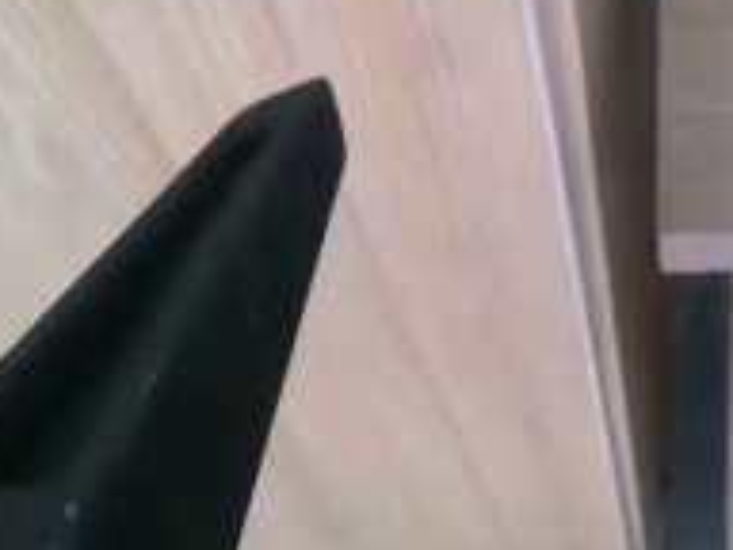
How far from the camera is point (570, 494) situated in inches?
32.81

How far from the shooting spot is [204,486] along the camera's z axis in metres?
0.105

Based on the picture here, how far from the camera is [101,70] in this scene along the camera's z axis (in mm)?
495

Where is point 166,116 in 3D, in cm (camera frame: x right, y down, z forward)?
(-7.2, -6.0, 51.4)

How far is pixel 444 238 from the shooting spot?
0.565m

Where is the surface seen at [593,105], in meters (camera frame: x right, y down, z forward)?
(0.086, -0.064, 0.482)

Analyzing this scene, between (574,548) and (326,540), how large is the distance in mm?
180

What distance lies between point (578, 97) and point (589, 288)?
0.144m

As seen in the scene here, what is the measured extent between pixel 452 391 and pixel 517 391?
3.6 cm

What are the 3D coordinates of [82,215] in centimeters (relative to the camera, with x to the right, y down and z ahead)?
(-11.6, -2.6, 59.5)

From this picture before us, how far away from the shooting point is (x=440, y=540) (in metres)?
0.949

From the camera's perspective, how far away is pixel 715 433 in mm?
1140

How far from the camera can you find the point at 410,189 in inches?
21.00

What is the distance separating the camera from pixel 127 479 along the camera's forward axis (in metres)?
0.093

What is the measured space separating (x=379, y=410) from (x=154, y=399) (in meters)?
0.658

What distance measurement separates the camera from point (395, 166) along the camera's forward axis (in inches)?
20.37
